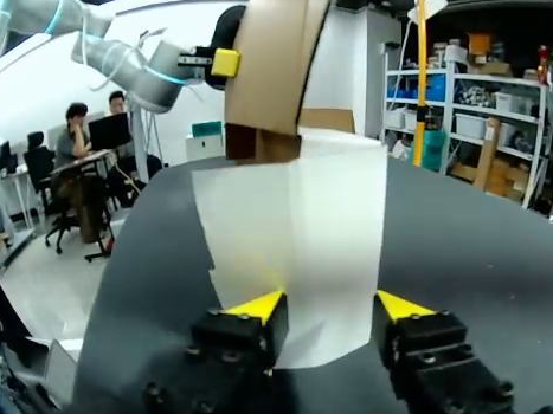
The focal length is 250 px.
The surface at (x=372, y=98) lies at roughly 3220 millimeters from the camera.
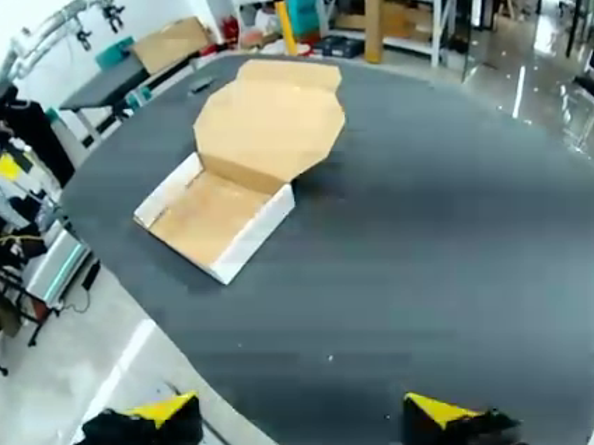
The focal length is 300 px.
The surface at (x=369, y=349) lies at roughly 271 millimeters from the camera.
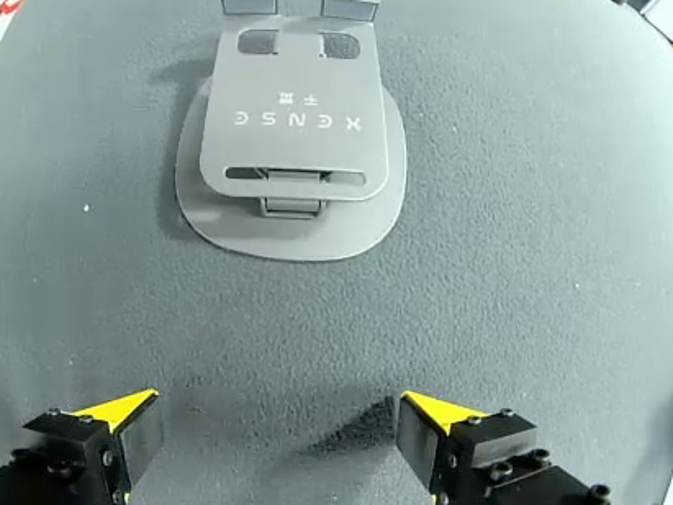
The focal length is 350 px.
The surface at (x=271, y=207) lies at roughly 110 millimeters from the camera.
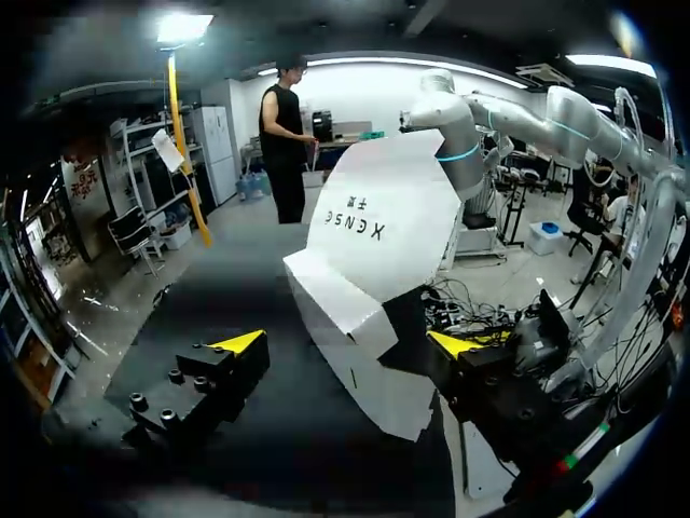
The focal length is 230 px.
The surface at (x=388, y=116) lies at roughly 4057 millimeters from the camera.
